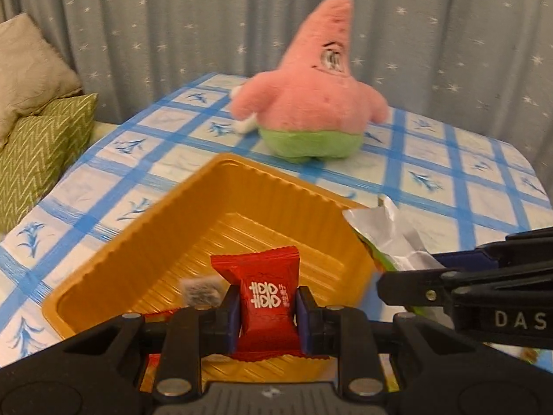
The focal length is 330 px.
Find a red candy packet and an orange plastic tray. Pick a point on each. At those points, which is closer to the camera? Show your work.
Red candy packet: at (265, 277), depth ≈ 14.8 cm
Orange plastic tray: at (238, 205), depth ≈ 39.2 cm
Comparison: 14.8 < 39.2
Closer to the camera: red candy packet
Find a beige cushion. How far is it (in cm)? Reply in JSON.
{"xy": [6, 74], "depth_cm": 72.7}
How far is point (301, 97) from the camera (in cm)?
39.7
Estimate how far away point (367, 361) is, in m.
0.069
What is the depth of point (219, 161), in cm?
37.1
